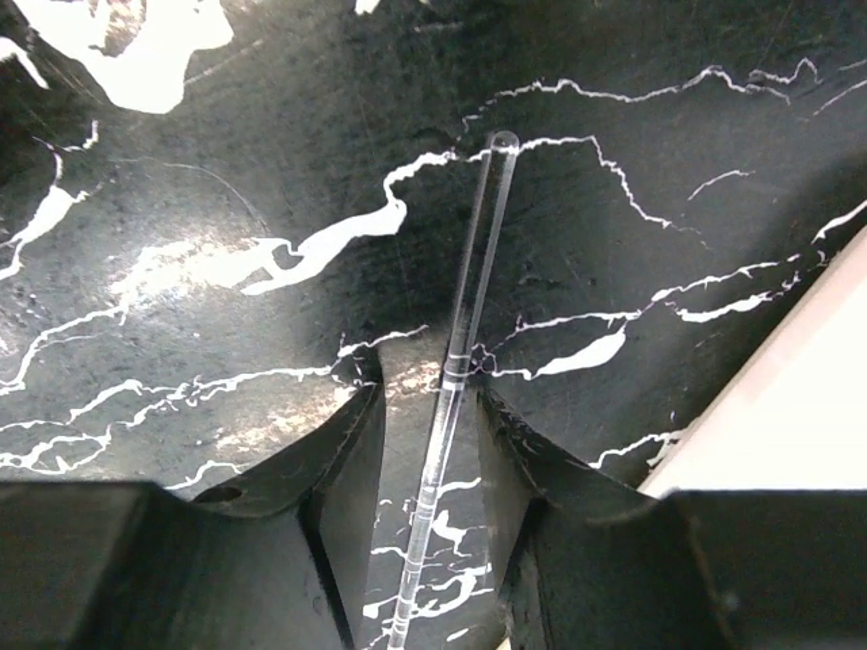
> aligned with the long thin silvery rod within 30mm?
nope
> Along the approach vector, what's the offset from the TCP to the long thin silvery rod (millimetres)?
29mm
